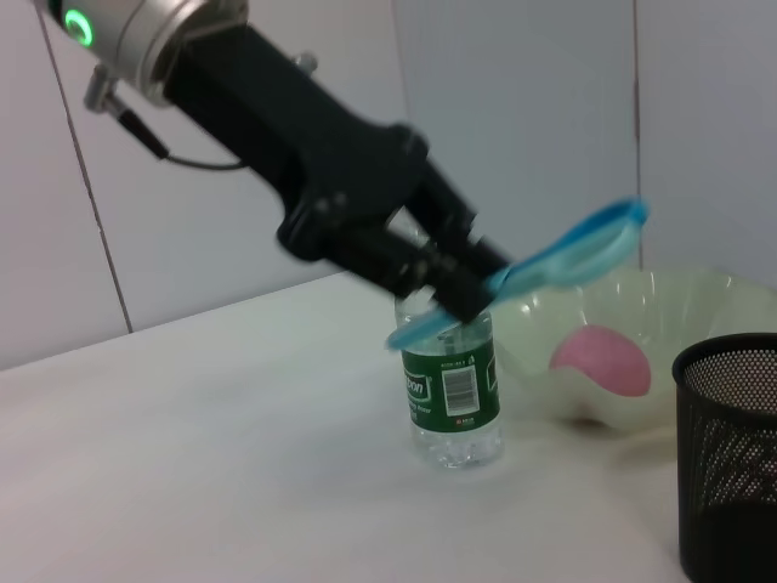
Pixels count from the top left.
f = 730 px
Which of these is closer to the viewer: the pale fruit plate or the pink peach? Reply in plain English.
The pink peach.
Check the length of the pink peach. Use cm. No need to be exact. Reply in plain English.
I'd guess 6 centimetres.
